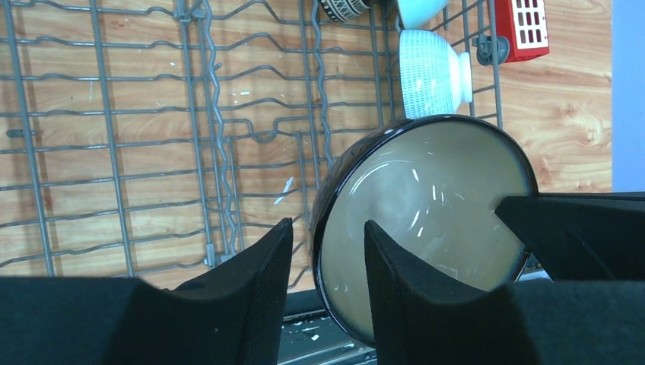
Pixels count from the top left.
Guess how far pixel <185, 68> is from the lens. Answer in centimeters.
30.8 cm
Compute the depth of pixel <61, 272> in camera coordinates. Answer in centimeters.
28.1 cm
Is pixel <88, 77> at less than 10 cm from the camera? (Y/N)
N
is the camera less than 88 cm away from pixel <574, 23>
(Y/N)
Y
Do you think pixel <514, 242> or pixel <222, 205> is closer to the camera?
pixel <514, 242>
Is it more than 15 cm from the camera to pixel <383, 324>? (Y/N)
N
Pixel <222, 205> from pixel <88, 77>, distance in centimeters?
15.9 cm
